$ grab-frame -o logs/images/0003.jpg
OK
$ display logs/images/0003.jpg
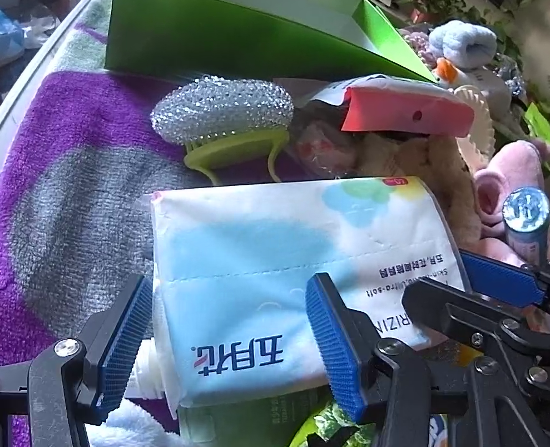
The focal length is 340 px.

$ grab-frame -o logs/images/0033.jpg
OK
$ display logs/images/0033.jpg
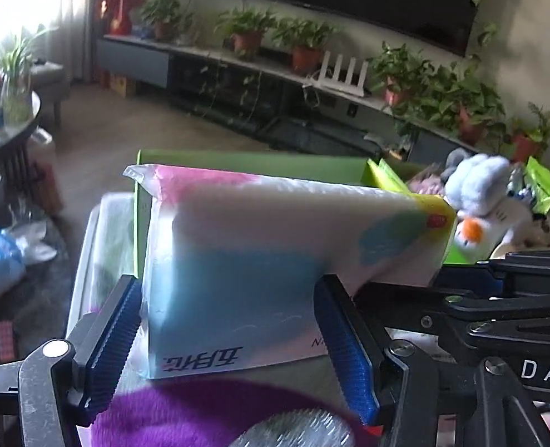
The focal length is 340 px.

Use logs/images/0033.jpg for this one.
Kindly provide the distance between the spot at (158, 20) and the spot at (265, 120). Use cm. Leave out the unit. 90.4
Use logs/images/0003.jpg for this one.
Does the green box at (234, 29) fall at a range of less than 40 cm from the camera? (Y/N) Y.
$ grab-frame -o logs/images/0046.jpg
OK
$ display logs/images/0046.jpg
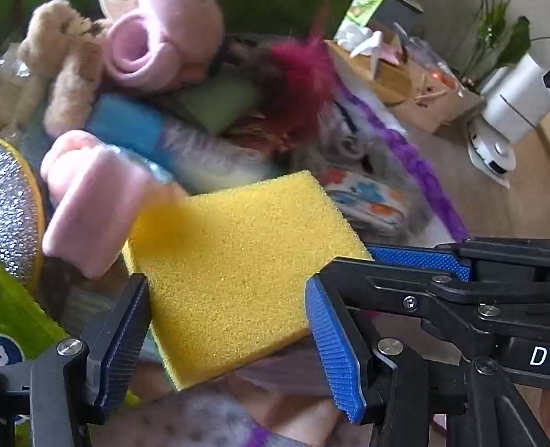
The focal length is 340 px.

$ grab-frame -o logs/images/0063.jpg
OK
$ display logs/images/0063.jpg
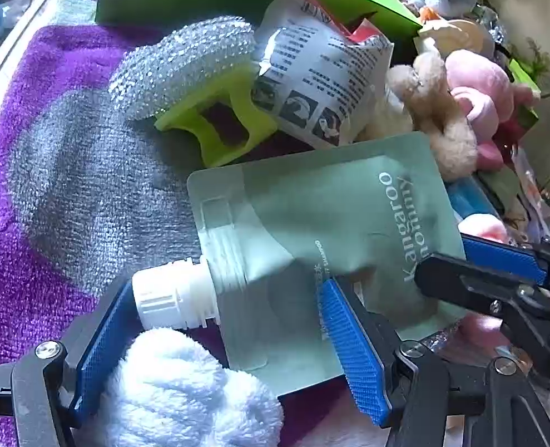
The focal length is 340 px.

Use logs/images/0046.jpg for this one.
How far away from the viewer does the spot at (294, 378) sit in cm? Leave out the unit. 16.3
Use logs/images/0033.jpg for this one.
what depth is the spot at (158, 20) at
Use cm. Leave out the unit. 166.1
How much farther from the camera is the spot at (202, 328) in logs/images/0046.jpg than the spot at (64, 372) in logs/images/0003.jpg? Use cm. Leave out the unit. 5.2
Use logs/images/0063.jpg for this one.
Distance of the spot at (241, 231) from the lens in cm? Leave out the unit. 12.4
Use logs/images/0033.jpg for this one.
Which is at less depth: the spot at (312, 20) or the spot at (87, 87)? spot at (312, 20)
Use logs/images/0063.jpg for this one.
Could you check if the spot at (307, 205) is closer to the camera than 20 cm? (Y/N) Y.
